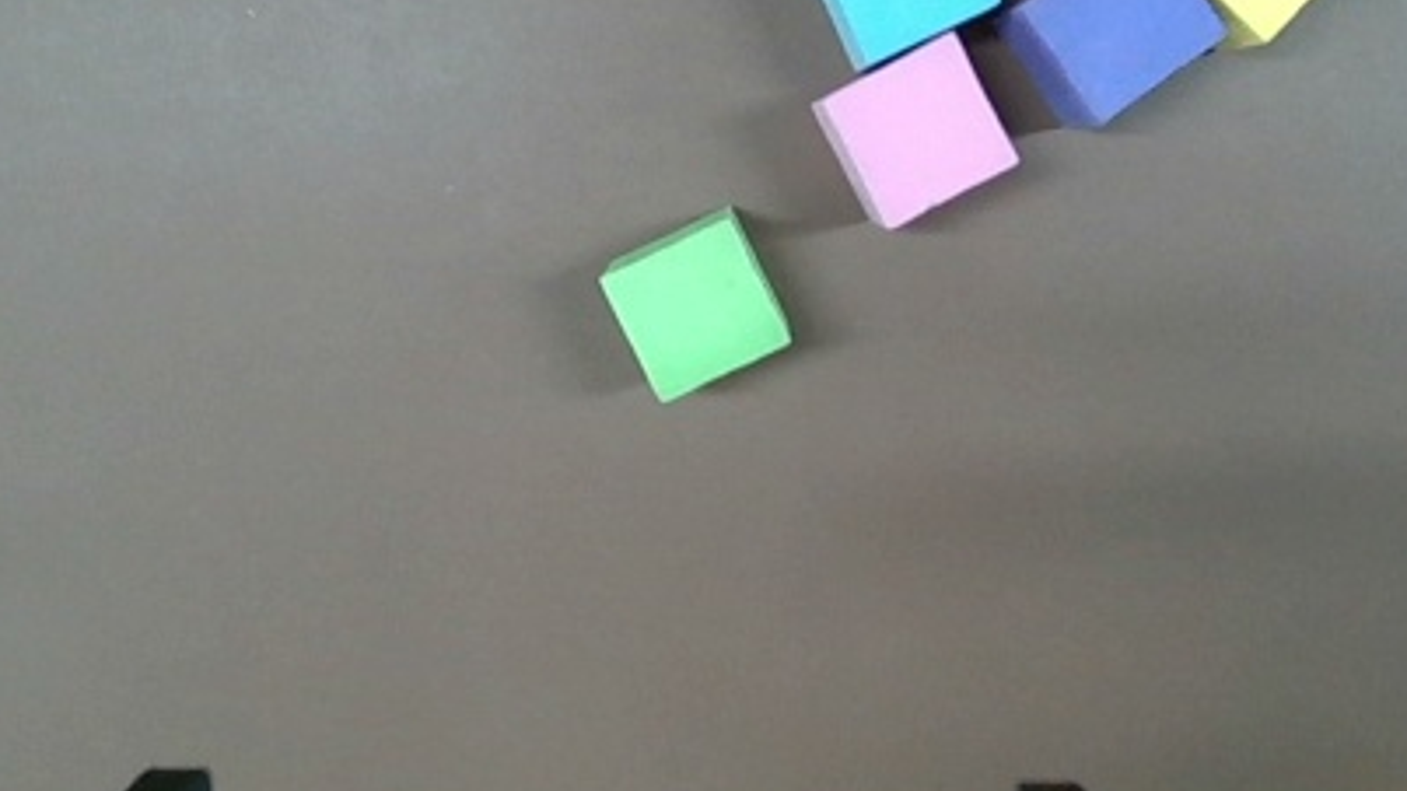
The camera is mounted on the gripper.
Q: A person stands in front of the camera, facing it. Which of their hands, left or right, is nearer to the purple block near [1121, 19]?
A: left
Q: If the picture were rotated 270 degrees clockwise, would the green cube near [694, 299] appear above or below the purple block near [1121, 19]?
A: below
